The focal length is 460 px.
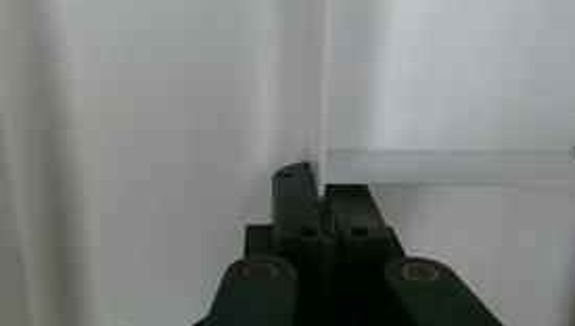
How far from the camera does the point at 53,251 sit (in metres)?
0.18

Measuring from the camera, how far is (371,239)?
80 mm

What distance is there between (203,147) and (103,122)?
0.131 ft

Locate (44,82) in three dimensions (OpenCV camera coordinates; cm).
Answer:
(-9.2, -3.1, 17.1)

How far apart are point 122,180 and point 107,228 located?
21 millimetres

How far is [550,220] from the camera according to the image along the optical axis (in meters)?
0.17

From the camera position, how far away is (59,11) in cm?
16.7

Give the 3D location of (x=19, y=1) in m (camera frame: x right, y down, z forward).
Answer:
(-0.099, -0.060, 0.166)

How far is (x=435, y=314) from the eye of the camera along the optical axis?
6.3 centimetres

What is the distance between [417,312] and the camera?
64 millimetres

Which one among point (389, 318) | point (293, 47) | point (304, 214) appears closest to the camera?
point (389, 318)

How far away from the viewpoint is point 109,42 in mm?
168

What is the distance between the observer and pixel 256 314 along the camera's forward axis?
63 mm

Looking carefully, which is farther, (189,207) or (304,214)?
(189,207)

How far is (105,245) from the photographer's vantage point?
7.15 inches

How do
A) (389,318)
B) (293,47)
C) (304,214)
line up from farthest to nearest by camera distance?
(293,47)
(304,214)
(389,318)

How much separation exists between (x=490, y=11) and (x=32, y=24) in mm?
167

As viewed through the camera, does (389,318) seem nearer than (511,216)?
Yes

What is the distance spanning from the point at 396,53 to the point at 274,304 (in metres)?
0.12

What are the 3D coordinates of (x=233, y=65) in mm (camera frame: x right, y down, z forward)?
(-20, -35, 167)

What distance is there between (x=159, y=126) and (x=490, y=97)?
0.408 feet

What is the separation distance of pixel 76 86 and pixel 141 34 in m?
0.03
